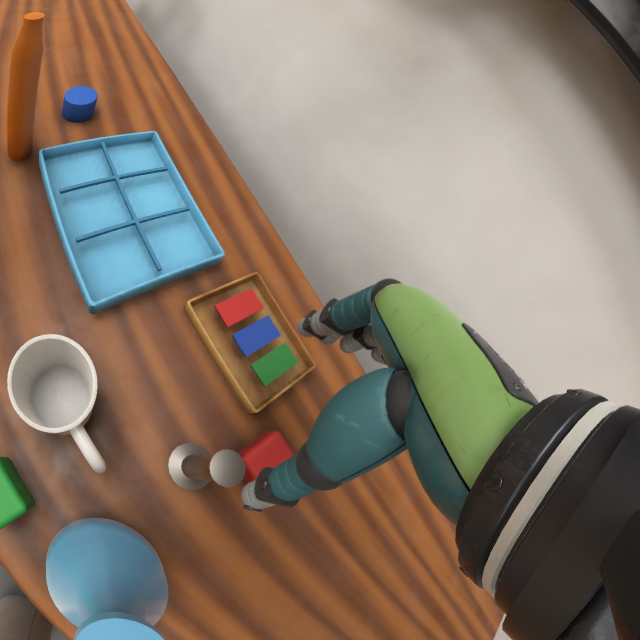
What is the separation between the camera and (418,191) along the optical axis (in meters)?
0.563

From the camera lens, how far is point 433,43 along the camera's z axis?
414mm

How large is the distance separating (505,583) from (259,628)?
0.325 meters

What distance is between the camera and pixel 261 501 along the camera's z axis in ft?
0.459

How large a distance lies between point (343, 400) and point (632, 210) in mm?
575

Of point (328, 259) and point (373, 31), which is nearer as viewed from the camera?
point (373, 31)

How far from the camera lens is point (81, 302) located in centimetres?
25.4

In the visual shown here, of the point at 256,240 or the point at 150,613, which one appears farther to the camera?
the point at 256,240

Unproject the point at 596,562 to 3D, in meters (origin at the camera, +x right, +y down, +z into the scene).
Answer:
(0.042, 0.037, 0.028)

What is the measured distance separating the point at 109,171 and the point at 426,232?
0.527 m

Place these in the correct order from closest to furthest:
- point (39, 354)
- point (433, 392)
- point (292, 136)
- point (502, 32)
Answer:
1. point (433, 392)
2. point (39, 354)
3. point (502, 32)
4. point (292, 136)

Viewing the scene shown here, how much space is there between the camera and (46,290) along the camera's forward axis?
23.3cm

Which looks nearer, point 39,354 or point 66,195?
point 39,354

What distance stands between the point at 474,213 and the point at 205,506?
0.578 meters

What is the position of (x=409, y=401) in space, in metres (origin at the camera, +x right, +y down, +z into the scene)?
(0.026, 0.024, 0.092)

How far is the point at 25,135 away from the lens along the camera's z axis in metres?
0.213

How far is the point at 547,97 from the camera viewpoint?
353 millimetres

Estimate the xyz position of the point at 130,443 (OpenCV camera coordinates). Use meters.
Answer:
(-0.163, 0.106, 0.240)

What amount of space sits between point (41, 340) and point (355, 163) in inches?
24.03

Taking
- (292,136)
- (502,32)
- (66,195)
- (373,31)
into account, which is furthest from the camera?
(292,136)

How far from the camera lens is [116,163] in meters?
0.317

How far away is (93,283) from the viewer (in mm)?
263

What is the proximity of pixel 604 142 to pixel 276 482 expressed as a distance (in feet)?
1.992
